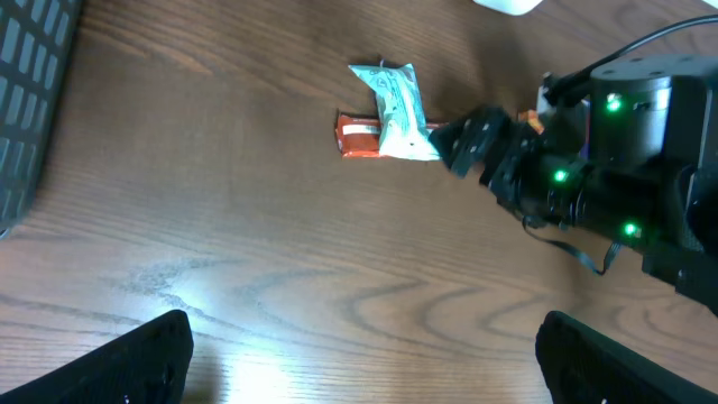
Measured from the camera, point (650, 205) is 9 inches away.
The camera depth at point (481, 295) is 19 inches.
Point (380, 132) sits 16 inches from the camera.
